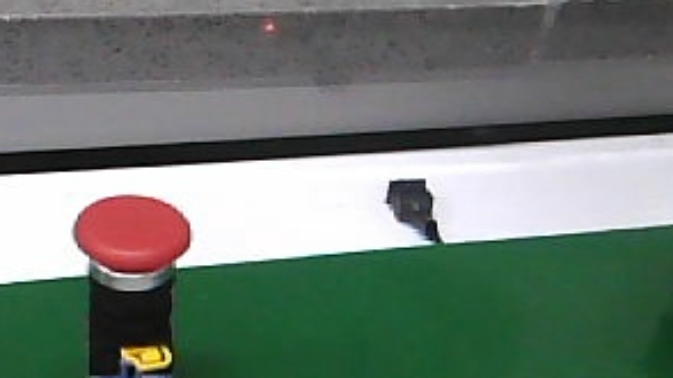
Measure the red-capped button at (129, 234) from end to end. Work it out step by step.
Physical size ≈ 3.5 cm
Opposite edges: (74, 234), (188, 234)
Size in pixels = 188 - 74 = 114 px
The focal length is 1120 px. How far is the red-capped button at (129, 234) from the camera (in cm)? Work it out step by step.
Depth = focal length · physical size / size in pixels = 1120 · 3.5 / 114 = 34.4 cm
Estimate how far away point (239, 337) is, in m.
0.435
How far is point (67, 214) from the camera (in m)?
0.603
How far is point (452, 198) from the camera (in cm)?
64.1
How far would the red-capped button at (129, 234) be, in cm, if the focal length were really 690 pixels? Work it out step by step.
Depth = focal length · physical size / size in pixels = 690 · 3.5 / 114 = 21.2 cm
